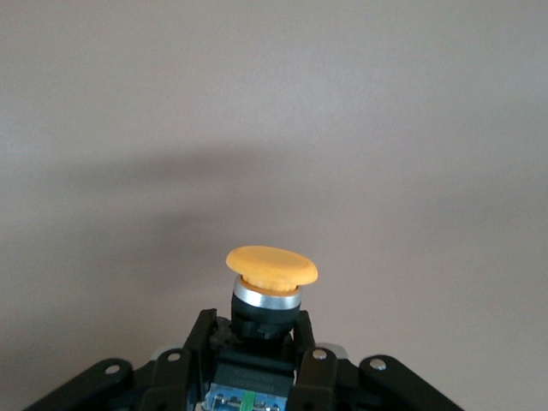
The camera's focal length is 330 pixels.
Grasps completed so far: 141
Which sits closer to the camera, the surface at <49, 98> or the surface at <366, 315>, in this frame? The surface at <49, 98>
What depth does the camera see the surface at <25, 153> at? 321 mm
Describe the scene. A black mechanical device, likely the gripper, enters from the bottom edge, with a yellow-orange mushroom-shaped cap on a silver ring near its middle. Part of a blue and green component shows below the cap. Behind it is a plain greyish surface with soft shadows.
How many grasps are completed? 141 grasps
How far is the button at pixel <270, 288> from where the picture was taken? 129 mm
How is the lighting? Dim and soft, with blurry shadows.
Is the surface at <255, 288> more distant from the camera than 200 mm? Write 1 for yes and 0 for no. 0
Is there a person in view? No, nobody is visible.
